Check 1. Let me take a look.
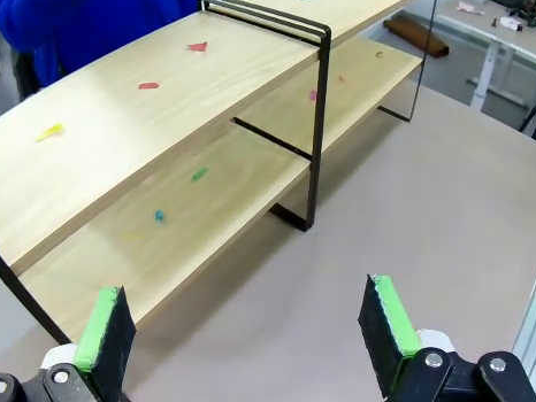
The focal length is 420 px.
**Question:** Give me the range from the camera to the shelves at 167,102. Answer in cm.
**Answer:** The depth of the shelves at 167,102 is 38.3 cm.

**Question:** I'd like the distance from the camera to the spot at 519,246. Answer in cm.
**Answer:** The camera sees the spot at 519,246 at a depth of 68.1 cm.

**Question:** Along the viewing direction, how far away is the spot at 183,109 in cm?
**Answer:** The spot at 183,109 is at a depth of 37.4 cm.

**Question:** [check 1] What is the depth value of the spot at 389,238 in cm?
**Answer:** The spot at 389,238 has a depth from the camera of 70.2 cm.

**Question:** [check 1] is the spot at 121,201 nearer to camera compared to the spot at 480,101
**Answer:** yes

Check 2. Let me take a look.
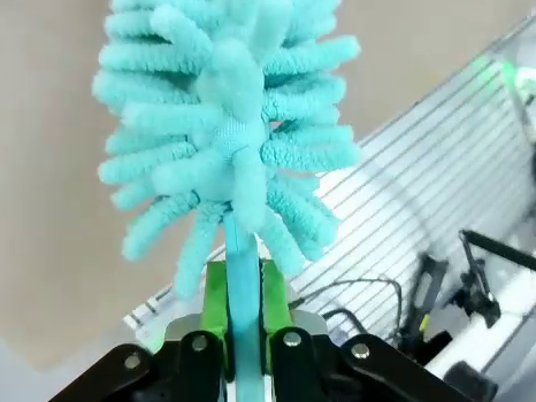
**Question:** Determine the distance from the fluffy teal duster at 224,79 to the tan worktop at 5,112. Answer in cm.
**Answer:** The estimated distance from the tan worktop at 5,112 to the fluffy teal duster at 224,79 is 34.9 cm.

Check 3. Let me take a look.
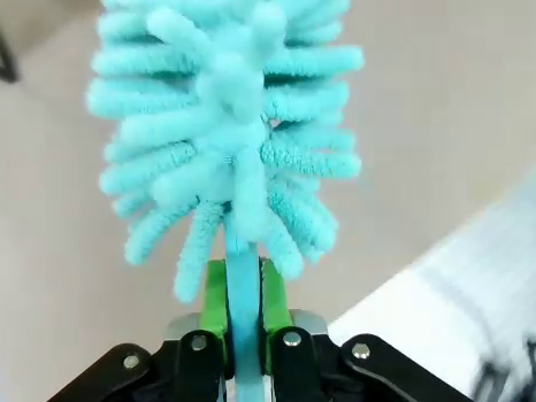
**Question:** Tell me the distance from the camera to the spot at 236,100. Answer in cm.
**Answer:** The camera depth at the spot at 236,100 is 9.3 cm.

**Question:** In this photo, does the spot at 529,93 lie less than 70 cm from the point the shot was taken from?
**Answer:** yes

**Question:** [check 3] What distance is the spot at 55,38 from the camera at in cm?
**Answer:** The spot at 55,38 appears at a camera distance of 35.0 cm.

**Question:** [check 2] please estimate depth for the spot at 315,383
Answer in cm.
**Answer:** In camera coordinates, the spot at 315,383 has a depth of 9.3 cm.

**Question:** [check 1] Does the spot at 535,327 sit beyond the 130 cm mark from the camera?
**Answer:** no

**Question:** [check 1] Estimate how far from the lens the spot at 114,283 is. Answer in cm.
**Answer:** Along the camera's viewing axis, the spot at 114,283 is 45.6 cm out.

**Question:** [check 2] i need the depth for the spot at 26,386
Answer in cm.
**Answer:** From where the picture was taken, the spot at 26,386 is about 115.2 cm away.

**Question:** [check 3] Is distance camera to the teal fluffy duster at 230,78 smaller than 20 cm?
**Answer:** yes

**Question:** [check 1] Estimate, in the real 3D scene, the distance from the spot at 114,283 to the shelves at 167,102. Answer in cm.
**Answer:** The shelves at 167,102 lie at a distance from the spot at 114,283 of about 22.0 cm.

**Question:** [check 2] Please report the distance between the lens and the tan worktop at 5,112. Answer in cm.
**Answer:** Looking through the camera, the tan worktop at 5,112 is about 33.9 cm away.

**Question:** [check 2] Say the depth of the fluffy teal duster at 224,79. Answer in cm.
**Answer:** The z-distance from the camera to the fluffy teal duster at 224,79 is 9.3 cm.

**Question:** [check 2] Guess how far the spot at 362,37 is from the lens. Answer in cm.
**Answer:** The spot at 362,37 appears at a camera distance of 45.2 cm.

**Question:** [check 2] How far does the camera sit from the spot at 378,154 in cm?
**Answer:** From the lens, the spot at 378,154 is about 67.5 cm away.

